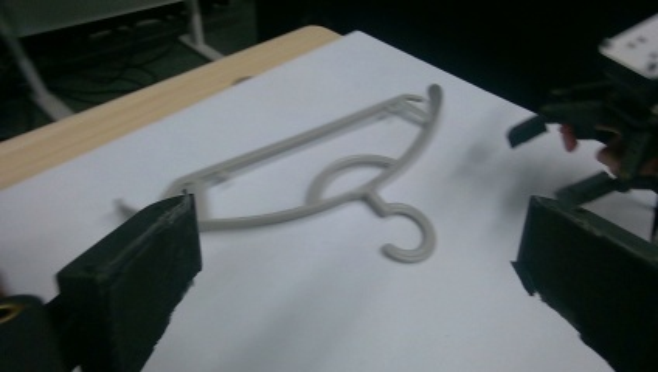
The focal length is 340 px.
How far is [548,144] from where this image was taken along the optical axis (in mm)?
455

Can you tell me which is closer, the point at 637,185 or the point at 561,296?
the point at 561,296

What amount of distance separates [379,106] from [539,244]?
0.398 m

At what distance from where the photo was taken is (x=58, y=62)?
5.177 feet

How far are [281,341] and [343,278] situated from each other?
7.2cm

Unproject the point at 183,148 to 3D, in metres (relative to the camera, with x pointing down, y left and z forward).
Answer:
(-0.042, 0.160, 0.369)

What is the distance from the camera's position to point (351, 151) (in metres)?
0.399

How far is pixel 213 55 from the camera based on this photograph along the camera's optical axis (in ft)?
5.699

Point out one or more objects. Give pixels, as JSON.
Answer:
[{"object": "hanger", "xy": [311, 165]}]

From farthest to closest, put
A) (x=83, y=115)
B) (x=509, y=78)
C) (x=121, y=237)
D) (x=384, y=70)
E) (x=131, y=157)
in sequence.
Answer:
(x=509, y=78), (x=384, y=70), (x=83, y=115), (x=131, y=157), (x=121, y=237)

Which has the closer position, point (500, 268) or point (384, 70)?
point (500, 268)

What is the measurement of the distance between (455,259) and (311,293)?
14.0cm

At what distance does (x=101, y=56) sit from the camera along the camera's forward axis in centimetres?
165.9

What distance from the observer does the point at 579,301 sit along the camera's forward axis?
2.90 inches

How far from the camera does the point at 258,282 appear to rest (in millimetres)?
277

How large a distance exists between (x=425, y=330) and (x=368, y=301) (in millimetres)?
50

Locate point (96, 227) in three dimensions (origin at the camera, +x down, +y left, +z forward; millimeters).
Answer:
(36, 204, 293)

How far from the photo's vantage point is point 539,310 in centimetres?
29.2
